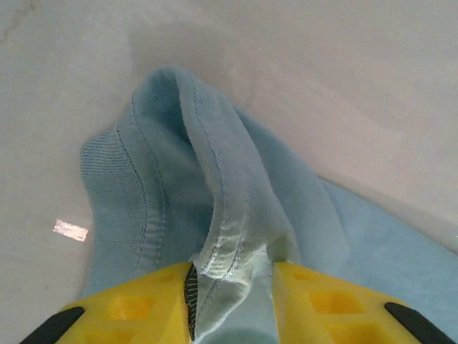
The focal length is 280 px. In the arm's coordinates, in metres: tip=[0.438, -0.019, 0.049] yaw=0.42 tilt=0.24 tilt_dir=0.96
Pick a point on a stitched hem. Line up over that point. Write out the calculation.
Stitched hem: pixel (222, 244)
Where the gripper would land: (234, 276)
Gap right in the picture ≈ -0.004 m
Gap up in the picture ≈ 0.015 m
Picture right, in the arm's axes = (cos(yaw), sin(yaw)) = (cos(0.42), sin(0.42)) = (0.913, 0.408)
Picture up, in the arm's axes = (-sin(yaw), cos(yaw)) = (-0.408, 0.913)
Move = gap right × picture right + gap up × picture up = -0.004 × (0.913, 0.408) + 0.015 × (-0.408, 0.913) = (-0.010, 0.012) m
Target = tip + move = (0.438, -0.019) + (-0.010, 0.012) = (0.428, -0.007) m
Distance to move = √((-0.010)² + 0.012²) = 0.016 m
Lined up to begin with (within 0.02 m)? 0.016 < 0.02, so yes
